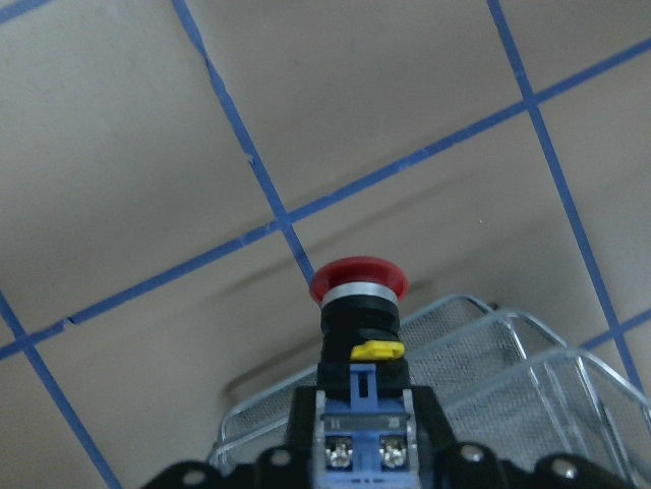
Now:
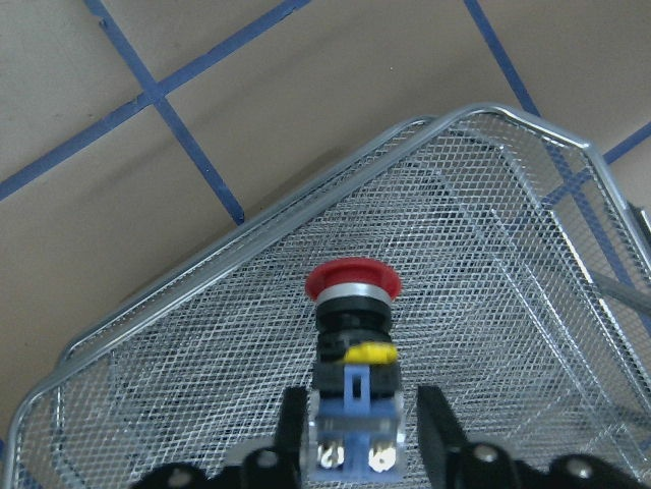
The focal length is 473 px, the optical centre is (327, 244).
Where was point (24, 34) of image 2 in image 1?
[187, 162]
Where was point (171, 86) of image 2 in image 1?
[298, 216]
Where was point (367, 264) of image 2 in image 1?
moved
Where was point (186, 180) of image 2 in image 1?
[297, 294]
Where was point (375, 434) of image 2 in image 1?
moved
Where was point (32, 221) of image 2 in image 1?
[169, 312]
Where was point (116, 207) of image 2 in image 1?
[238, 309]
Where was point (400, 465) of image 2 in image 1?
moved
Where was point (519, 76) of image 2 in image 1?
[587, 240]
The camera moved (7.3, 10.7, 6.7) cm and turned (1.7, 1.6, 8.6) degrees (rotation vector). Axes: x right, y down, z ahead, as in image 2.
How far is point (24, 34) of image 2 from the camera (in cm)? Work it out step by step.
In image 1: (187, 162)
Lens distortion: small
Without the rotation = (187, 162) rotated by (-1.7, -1.6, -8.6) degrees = (163, 199)
Shift in y = 199 - 34 = 165 px
Pixels from centre = 199 - 244 = -45 px
Depth = (focal length * move down - pixels from centre * move ahead) / shift = (473 * 10.7 - (-45) * 6.7) / 165 = (5061.1 - (-301.5)) / 165 = 5362.6 / 165 = 32.5 cm
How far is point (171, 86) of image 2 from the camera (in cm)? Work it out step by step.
In image 1: (298, 216)
Lens distortion: small
Without the rotation = (298, 216) rotated by (-1.7, -1.6, -8.6) degrees = (282, 236)
Shift in y = 236 - 86 = 150 px
Pixels from centre = 236 - 244 = -8 px
Depth = (focal length * move down - pixels from centre * move ahead) / shift = (473 * 10.7 - (-8) * 6.7) / 150 = (5061.1 - (-53.6)) / 150 = 5114.7 / 150 = 34.1 cm
